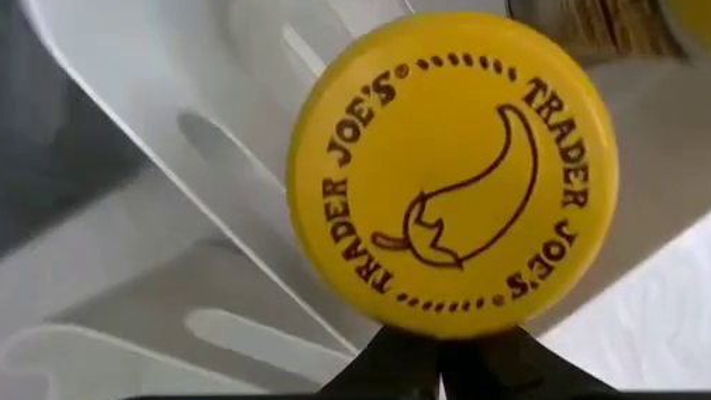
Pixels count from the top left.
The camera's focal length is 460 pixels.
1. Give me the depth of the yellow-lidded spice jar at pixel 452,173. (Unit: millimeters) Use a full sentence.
The camera sees the yellow-lidded spice jar at pixel 452,173 at a depth of 66 mm.
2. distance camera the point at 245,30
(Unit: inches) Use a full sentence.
From where the picture was taken, the point at 245,30 is about 6.8 in away.
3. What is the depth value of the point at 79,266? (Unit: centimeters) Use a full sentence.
The range from the camera to the point at 79,266 is 21.1 cm.
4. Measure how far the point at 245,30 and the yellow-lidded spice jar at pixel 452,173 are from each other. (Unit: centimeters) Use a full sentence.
The vector from the point at 245,30 to the yellow-lidded spice jar at pixel 452,173 has a length of 13.1 cm.
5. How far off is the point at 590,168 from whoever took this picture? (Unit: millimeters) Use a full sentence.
The estimated depth of the point at 590,168 from the camera is 63 mm.
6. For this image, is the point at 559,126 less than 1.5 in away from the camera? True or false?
False.
